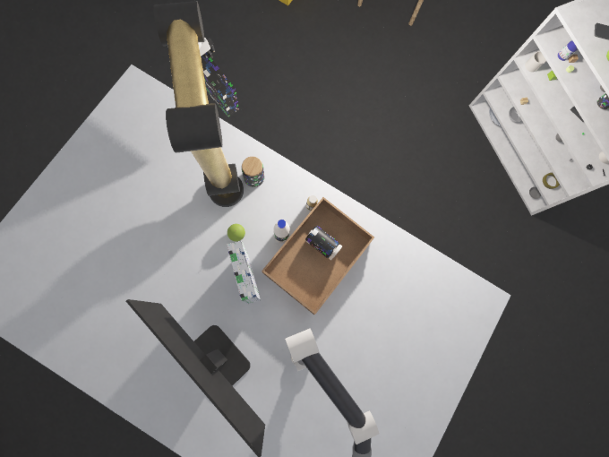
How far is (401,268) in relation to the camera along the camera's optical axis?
1.726m

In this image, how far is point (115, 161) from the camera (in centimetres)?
175.0

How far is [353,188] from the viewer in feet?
8.732

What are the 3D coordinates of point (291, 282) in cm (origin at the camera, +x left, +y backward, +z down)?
(5.1, -168.6, 21.4)

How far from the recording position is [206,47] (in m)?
1.370

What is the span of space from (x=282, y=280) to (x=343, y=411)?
62.1 cm

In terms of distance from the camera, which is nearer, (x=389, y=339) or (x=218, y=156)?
(x=218, y=156)

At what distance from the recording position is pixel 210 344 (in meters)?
1.614

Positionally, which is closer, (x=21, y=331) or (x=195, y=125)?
(x=195, y=125)

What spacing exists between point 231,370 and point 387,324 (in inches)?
24.50

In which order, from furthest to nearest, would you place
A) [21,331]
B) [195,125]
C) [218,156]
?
[21,331], [218,156], [195,125]

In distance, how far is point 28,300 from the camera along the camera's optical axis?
5.313 ft

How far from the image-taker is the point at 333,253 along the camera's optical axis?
5.404 ft

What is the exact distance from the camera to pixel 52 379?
233.8 cm

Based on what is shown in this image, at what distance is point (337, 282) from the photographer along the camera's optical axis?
163.8 centimetres

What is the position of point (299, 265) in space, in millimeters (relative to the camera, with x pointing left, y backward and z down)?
(19, -1702, 149)

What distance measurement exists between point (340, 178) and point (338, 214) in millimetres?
987

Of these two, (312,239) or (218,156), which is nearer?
(218,156)

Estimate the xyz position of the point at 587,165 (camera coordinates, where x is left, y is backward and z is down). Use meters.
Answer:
(-1.454, -2.159, -0.324)

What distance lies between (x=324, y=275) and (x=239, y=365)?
46.8 centimetres

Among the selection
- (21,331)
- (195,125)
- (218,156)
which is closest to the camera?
(195,125)

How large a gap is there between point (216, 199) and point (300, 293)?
0.502 m

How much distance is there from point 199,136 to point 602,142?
1942 millimetres
